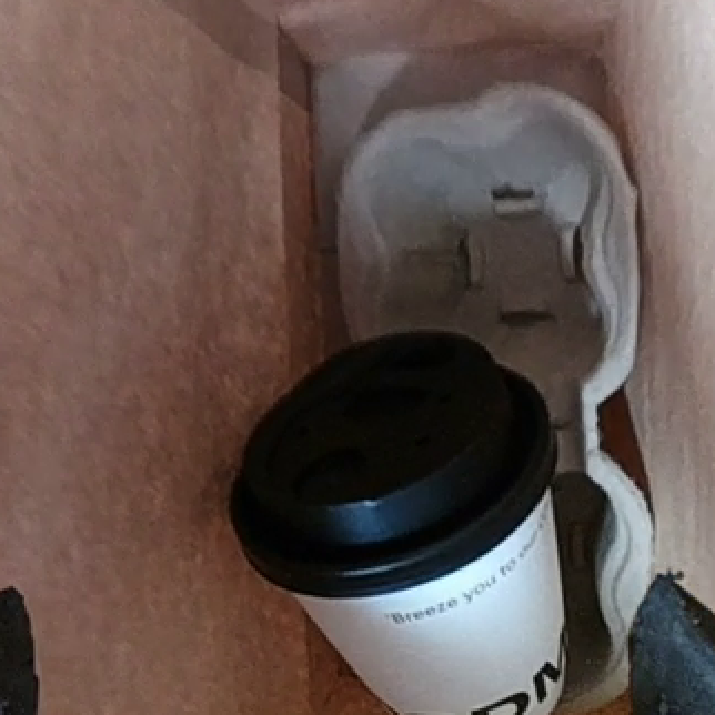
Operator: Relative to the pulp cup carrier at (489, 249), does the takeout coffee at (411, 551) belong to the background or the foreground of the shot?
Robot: the foreground
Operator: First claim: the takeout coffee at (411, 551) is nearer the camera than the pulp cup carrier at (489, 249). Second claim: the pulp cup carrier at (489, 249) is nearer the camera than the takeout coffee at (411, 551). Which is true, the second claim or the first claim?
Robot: the first claim
